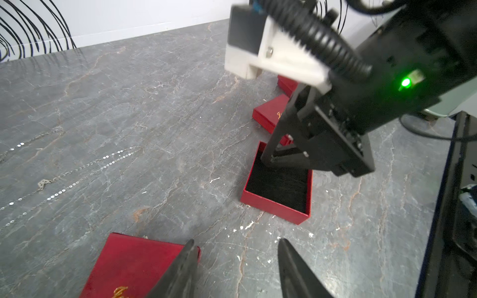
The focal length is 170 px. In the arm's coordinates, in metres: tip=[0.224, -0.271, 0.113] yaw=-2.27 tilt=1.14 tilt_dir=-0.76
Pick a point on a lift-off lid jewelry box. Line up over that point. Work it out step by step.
Lift-off lid jewelry box: pixel (277, 206)
Where the gripper would land: (222, 266)
Offset right in the picture ≈ 0.062 m
Offset up in the picture ≈ 0.056 m
Picture right, in the arm's axes = (cos(yaw), sin(yaw)) = (cos(-2.27), sin(-2.27)) = (-0.644, -0.765)
Picture up, in the arm's axes = (-sin(yaw), cos(yaw)) = (0.765, -0.644)
Move = offset right × picture right + offset up × picture up = 0.062 × (-0.644, -0.765) + 0.056 × (0.765, -0.644) = (0.003, -0.083) m
New position = tip + move = (0.224, -0.271) + (0.003, -0.083) = (0.227, -0.354) m
Length of the move = √(0.003² + (-0.083)²) = 0.083 m
Lined up already (within 0.02 m)? 0.083 ≥ 0.02, so no
